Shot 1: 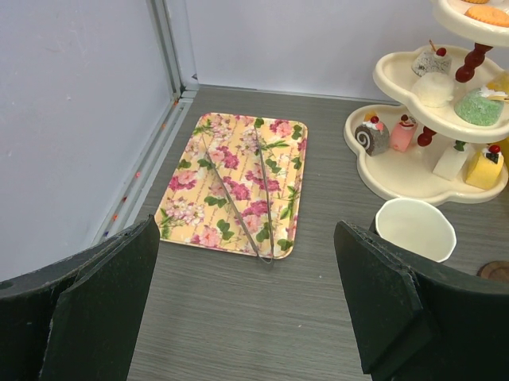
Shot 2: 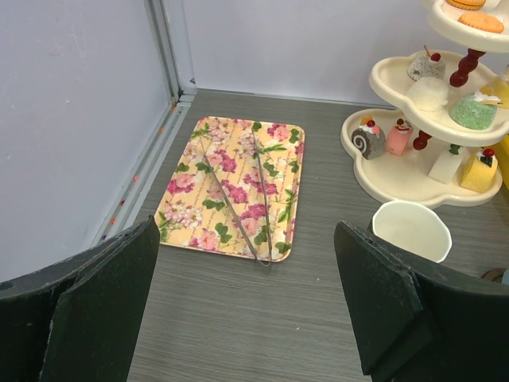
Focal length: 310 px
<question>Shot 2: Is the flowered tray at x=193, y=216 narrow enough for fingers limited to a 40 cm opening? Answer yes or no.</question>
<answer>Yes</answer>
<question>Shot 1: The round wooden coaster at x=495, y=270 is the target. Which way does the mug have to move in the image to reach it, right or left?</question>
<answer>right</answer>
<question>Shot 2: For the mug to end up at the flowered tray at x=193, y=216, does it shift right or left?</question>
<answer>left</answer>
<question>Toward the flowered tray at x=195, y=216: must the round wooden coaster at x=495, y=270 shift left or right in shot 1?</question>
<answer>left</answer>
